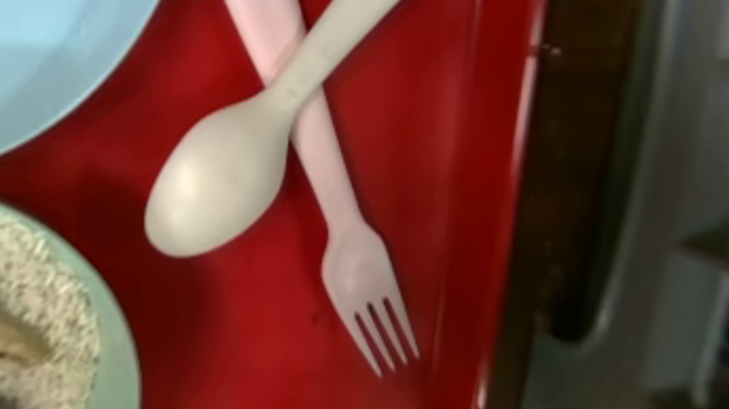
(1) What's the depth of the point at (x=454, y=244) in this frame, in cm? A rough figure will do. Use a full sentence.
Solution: From the lens, the point at (x=454, y=244) is about 25 cm away.
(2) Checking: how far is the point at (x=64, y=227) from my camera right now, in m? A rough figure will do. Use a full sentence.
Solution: The range from the camera to the point at (x=64, y=227) is 0.21 m.
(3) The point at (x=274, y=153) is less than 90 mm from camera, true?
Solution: no
